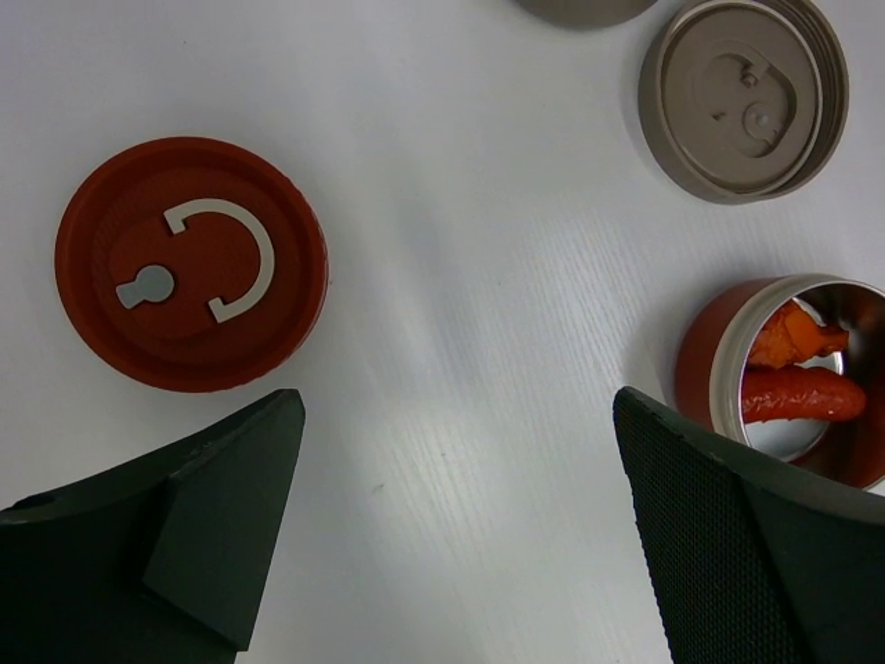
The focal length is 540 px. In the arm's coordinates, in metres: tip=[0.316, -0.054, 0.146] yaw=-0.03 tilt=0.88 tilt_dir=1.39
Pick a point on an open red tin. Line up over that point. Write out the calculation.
Open red tin: pixel (705, 367)
Where the gripper would land: (412, 370)
Offset right in the picture ≈ 0.145 m
Offset up in the picture ≈ 0.000 m
Picture right, in the arm's axes = (cos(yaw), sin(yaw)) = (cos(-0.03), sin(-0.03)) = (1.000, -0.030)
Picture up, in the arm's axes = (-sin(yaw), cos(yaw)) = (0.030, 1.000)
Move = offset right × picture right + offset up × picture up = 0.145 × (1.000, -0.030) + 0.000 × (0.030, 1.000) = (0.145, -0.004) m
Target = tip + move = (0.316, -0.054) + (0.145, -0.004) = (0.461, -0.058) m
Length of the move = √(0.145² + (-0.004)²) = 0.145 m
Already lined up (within 0.02 m)? 0.145 ≥ 0.02, so no
